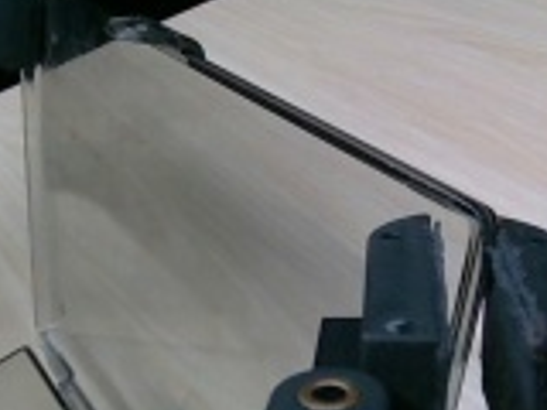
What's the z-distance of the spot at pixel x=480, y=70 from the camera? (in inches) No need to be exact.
17 in from the camera.
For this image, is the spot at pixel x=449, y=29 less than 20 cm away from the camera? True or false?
false
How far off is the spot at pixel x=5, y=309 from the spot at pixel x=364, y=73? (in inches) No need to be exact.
Approximately 10 in.
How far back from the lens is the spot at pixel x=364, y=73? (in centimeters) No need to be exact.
47 cm.
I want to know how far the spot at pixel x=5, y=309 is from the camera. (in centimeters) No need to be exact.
37 cm, roughly.
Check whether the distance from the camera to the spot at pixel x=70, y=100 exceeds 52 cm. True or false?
false
